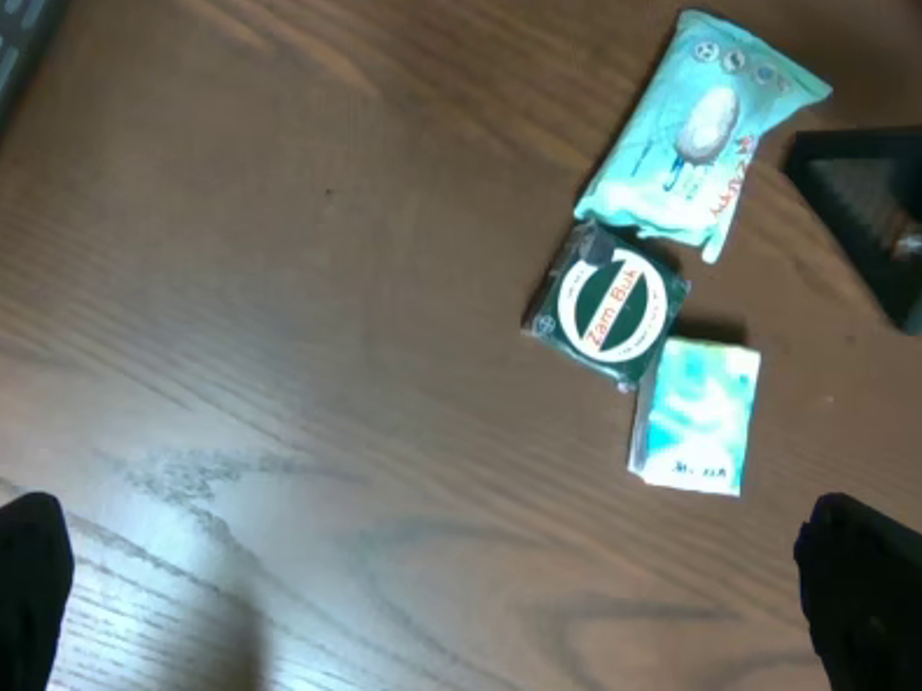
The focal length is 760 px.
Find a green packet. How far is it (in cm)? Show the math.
Location: (689, 442)
Endpoints: (683, 489), (704, 341)
Size in the image = √((704 - 683)² + (489 - 341)²) = 149 px
Real size ≈ 7.4 cm
Distance = focal length × real size / size in the image = 760 × 7.4 / 149 = 37.7 cm
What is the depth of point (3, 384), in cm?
36.9
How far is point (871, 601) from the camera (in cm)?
7.8
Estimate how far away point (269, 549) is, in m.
0.382
